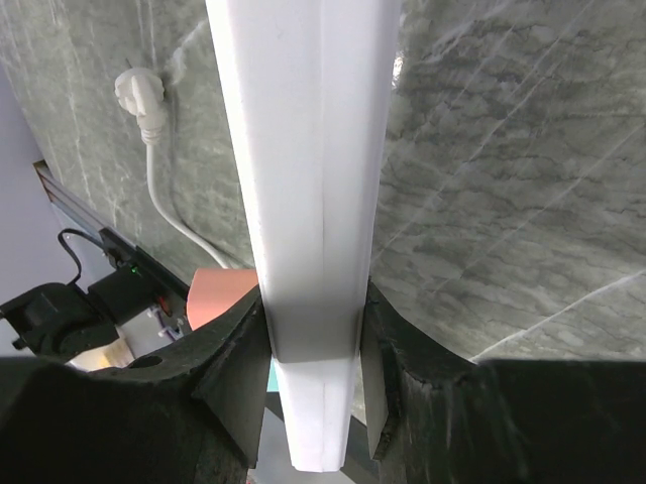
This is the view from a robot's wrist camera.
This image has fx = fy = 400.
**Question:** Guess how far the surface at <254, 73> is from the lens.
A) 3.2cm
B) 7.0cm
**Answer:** B) 7.0cm

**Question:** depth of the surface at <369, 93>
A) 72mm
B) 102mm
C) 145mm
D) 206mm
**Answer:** A) 72mm

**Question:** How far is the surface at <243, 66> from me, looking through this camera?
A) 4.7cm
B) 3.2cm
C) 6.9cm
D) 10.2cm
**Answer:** C) 6.9cm

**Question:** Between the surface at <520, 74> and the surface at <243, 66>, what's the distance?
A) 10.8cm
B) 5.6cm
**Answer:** A) 10.8cm

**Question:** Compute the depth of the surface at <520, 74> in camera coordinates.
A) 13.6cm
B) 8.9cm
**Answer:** A) 13.6cm

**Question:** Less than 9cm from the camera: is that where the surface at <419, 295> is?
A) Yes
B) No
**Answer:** B) No

